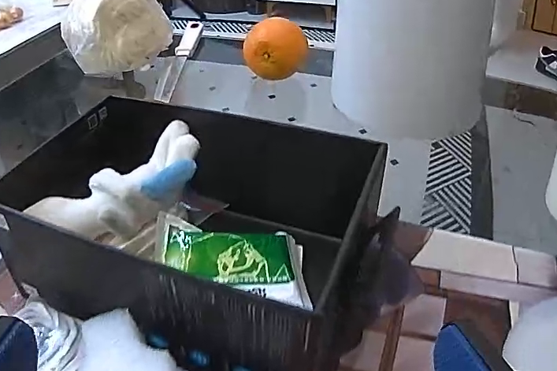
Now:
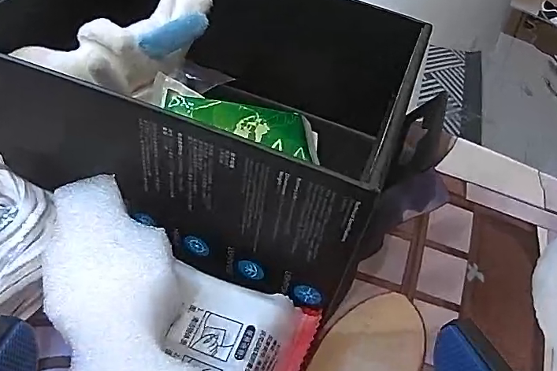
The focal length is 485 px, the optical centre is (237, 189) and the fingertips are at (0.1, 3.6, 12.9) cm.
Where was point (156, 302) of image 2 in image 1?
out of view
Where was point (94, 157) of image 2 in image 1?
[110, 294]
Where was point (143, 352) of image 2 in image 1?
out of view
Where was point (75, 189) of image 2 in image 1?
[98, 321]
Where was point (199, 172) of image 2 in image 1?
[191, 306]
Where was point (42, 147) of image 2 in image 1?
[67, 286]
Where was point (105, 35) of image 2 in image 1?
[111, 185]
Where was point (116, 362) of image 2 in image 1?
out of view
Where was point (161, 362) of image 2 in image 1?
out of view
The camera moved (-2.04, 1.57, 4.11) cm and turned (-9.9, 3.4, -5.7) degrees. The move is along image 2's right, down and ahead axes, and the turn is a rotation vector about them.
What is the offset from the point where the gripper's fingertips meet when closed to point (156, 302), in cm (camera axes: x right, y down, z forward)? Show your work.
Match in image 1: out of view, so can't triangulate
Depth ≈ 12.8 cm
Right of the camera = (x − centre x) × depth ÷ focal length = (156 − 237) × 12.8 ÷ 485 = -2.1 cm
Down from the camera = (y − centre y) × depth ÷ focal length = (302 − 189) × 12.8 ÷ 485 = 3.0 cm
Offset = (right, down, depth) − fingertips = (-2.1, 3.0, 12.8) − (0.1, 3.6, 12.9) = (-2.2, -0.6, -0.1) cm
Would the fingertips close on that exact spot? maybe
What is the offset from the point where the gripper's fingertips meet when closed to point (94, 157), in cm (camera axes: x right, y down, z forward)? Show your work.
Match in image 1: (110, 294)
Lens distortion: too large to triangulate
Depth ≈ 16.6 cm
Right of the camera = (x − centre x) × depth ÷ focal length = (94 − 237) × 16.6 ÷ 485 = -4.9 cm
Down from the camera = (y − centre y) × depth ÷ focal length = (157 − 189) × 16.6 ÷ 485 = -1.1 cm
Offset = (right, down, depth) − fingertips = (-4.9, -1.1, 16.6) − (0.1, 3.6, 12.9) = (-5.0, -4.7, 3.7) cm
Would the fingertips close on that exact spot? no
